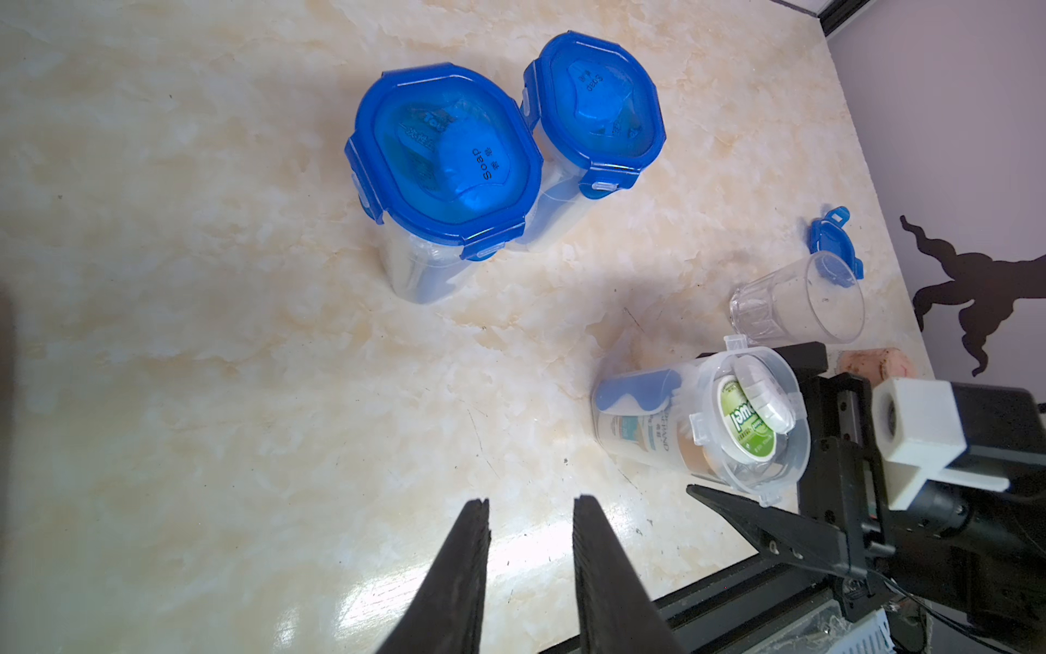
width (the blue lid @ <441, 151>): 0.08m
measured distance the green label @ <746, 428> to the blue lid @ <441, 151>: 0.21m
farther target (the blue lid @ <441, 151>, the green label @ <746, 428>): the green label
